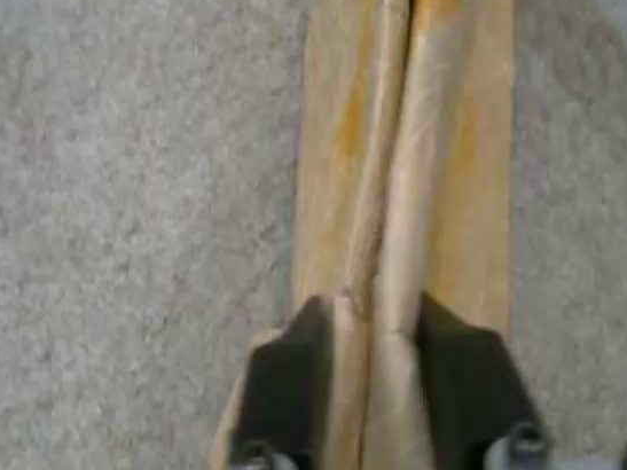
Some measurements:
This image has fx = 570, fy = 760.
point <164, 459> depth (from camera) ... 159 mm
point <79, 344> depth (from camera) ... 172 mm
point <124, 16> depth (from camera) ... 201 mm
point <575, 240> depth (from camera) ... 155 mm
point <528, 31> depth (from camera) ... 174 mm
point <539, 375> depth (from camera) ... 148 mm
